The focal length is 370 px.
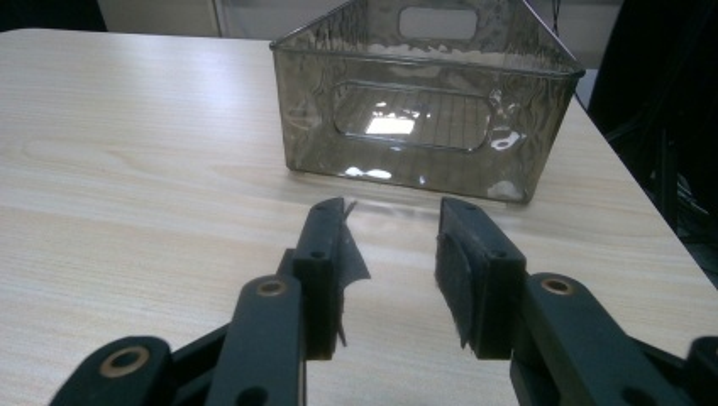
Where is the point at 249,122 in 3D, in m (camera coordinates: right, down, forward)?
(-0.085, -0.065, 0.291)

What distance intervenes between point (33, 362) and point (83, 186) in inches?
4.66

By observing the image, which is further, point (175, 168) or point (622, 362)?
point (175, 168)

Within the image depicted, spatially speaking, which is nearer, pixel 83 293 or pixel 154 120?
pixel 83 293

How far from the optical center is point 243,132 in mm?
275

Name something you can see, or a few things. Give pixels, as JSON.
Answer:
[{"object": "smoky transparent bin", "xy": [429, 93]}]

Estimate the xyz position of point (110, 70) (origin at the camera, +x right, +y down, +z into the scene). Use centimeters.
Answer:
(-27.4, -14.9, 40.4)

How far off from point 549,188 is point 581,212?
2.7cm

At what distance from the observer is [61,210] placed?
19.6cm

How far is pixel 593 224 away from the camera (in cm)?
20.6

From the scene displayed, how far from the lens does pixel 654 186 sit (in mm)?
1134

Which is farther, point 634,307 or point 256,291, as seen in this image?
point 634,307

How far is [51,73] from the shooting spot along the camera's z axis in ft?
1.317

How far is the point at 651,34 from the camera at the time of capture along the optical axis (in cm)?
102.5

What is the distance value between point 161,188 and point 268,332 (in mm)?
187

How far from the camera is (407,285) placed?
0.161 meters

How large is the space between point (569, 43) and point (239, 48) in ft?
4.750

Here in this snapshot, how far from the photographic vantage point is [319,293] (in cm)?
7.4
